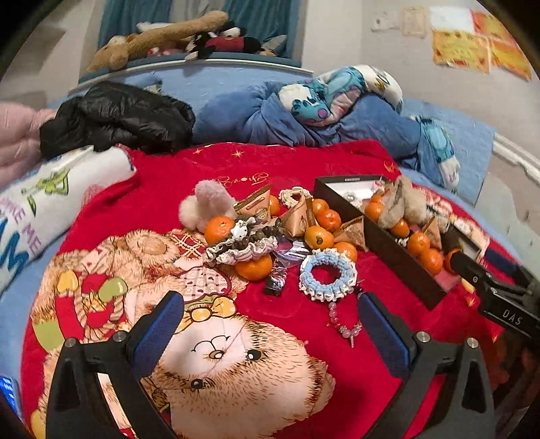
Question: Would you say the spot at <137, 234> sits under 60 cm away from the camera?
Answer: yes

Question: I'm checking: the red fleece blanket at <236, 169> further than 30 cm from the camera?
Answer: yes

